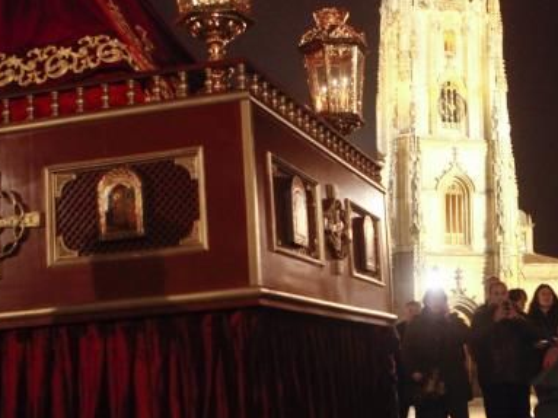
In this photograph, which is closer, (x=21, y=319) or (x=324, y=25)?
(x=21, y=319)

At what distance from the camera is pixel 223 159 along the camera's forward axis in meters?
4.20

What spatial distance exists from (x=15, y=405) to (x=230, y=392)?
944 mm

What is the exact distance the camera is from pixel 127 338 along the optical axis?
4.20m

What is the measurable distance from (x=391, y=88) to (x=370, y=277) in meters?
65.3

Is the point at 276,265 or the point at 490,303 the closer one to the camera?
the point at 276,265

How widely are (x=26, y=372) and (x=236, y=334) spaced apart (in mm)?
944

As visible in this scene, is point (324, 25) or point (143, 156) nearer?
point (143, 156)

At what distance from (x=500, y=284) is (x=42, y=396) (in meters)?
6.89

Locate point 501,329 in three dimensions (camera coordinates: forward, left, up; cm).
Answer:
(996, -231, -125)

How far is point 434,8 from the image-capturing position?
235ft

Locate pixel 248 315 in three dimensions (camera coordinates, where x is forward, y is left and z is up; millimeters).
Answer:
(4094, 122, -441)

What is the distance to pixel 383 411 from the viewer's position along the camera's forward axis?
19.2 feet

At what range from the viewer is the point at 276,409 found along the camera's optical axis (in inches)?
162

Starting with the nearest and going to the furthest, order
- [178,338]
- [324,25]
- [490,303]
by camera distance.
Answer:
[178,338], [324,25], [490,303]

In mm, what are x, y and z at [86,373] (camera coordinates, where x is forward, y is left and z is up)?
(4202, 793, -690)

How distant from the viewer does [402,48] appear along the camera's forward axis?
69552 millimetres

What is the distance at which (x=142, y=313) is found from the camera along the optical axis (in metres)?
4.18

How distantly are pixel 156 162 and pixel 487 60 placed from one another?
68.7m

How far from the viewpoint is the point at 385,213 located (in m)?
6.67

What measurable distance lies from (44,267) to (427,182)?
6433cm

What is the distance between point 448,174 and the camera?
6758 cm

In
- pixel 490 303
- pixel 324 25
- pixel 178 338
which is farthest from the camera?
pixel 490 303
